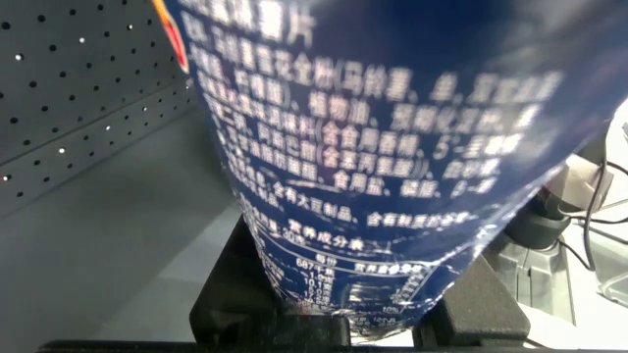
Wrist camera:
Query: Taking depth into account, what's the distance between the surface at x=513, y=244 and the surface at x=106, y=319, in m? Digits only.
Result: 0.472
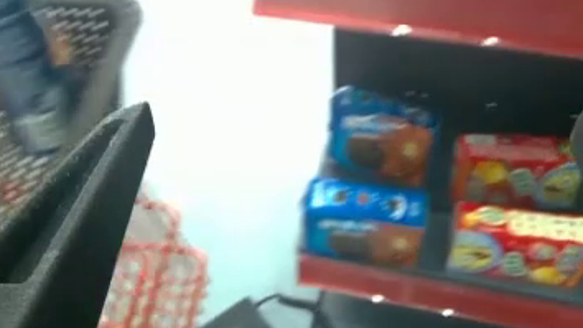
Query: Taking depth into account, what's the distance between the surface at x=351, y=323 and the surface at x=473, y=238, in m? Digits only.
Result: 0.502
